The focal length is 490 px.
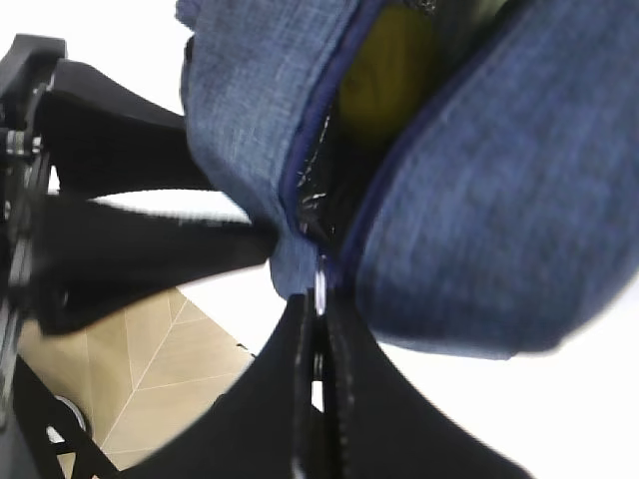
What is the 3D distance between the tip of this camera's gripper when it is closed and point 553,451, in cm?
21.5

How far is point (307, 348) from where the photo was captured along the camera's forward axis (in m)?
0.090

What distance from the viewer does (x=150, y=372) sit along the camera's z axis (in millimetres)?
1357

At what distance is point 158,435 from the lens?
1.335 metres

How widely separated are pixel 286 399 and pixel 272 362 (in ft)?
0.038

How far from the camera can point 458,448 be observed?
0.061 m

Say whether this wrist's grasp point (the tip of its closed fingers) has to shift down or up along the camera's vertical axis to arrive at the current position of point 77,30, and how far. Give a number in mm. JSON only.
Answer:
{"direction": "up", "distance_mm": 203}

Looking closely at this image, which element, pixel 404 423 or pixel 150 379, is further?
pixel 150 379

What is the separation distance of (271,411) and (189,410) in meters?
1.365

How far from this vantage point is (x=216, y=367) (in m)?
1.285

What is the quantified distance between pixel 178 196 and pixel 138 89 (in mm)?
107

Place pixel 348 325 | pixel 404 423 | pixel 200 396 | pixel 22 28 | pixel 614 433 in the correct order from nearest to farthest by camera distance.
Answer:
pixel 404 423 → pixel 348 325 → pixel 614 433 → pixel 22 28 → pixel 200 396

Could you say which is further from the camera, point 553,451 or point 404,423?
point 553,451

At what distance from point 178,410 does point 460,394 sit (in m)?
1.199

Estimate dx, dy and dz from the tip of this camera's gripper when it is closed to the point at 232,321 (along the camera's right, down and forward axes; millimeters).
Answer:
(-62, 46, 226)

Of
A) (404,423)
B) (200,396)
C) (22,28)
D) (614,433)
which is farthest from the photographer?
(200,396)

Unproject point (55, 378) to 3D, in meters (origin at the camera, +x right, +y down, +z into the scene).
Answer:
(-0.812, 0.480, 1.507)

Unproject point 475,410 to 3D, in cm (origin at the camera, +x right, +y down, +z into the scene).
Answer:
(8.8, 10.8, 28.2)

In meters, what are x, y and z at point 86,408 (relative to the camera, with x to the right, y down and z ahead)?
(-0.688, 0.548, 1.444)

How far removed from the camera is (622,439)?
0.254 metres

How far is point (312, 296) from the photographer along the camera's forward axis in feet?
0.367

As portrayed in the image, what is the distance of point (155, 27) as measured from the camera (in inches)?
16.49

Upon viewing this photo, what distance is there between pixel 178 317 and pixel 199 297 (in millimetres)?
1050

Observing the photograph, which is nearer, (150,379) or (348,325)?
(348,325)

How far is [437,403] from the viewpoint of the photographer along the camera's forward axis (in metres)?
0.291

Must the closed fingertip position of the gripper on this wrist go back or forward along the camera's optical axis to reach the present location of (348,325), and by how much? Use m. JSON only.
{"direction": "back", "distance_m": 0.024}

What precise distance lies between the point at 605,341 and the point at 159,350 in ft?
4.189
